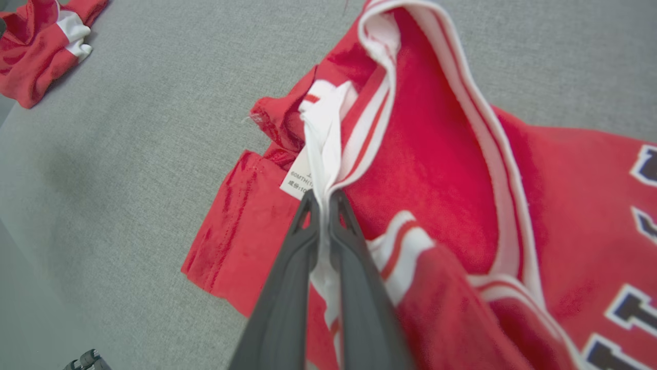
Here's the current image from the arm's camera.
[request] From the camera's point of view, which is nearer: the spot at pixel [272, 303] or the spot at pixel [98, 48]?
A. the spot at pixel [98, 48]
B. the spot at pixel [272, 303]
[reply] B
[request] From the camera's point of view, which is nearer: the spot at pixel [490, 90] or the spot at pixel [297, 183]?
A. the spot at pixel [490, 90]
B. the spot at pixel [297, 183]
[reply] B
[request] Work out how far the spot at pixel [190, 255] is from the camera's viewpoint.
A. 10.7 centimeters
B. 36.5 centimeters
C. 16.1 centimeters
D. 24.2 centimeters
[reply] C
[request] Distance from the spot at pixel [297, 183] to the spot at pixel [490, 90]?
A. 8.2 centimeters
B. 5.0 centimeters
C. 13.4 centimeters
D. 3.1 centimeters
[reply] C
[request] How long would a straight line from the spot at pixel [487, 90] to the spot at pixel [190, 255] be?
A. 21.7 centimeters
B. 10.5 centimeters
C. 31.3 centimeters
D. 15.1 centimeters
[reply] A
